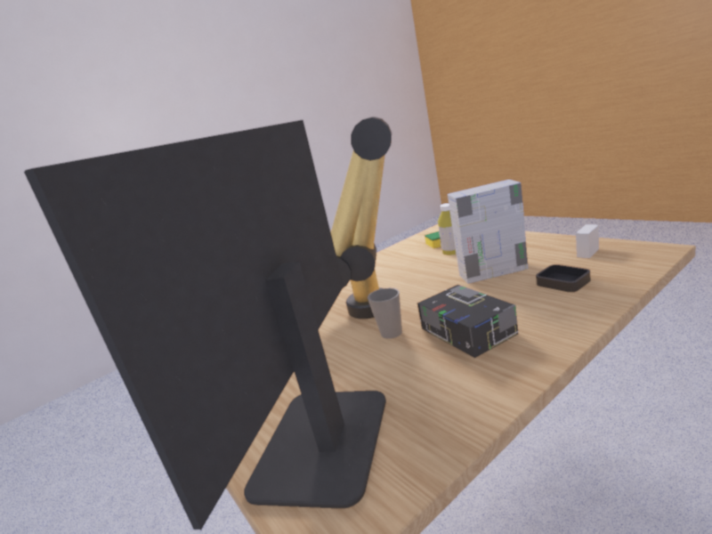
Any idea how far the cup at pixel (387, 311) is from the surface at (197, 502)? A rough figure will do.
approximately 54 cm
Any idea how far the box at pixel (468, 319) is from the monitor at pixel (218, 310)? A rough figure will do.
approximately 48 cm
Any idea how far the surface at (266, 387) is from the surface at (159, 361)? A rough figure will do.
approximately 17 cm
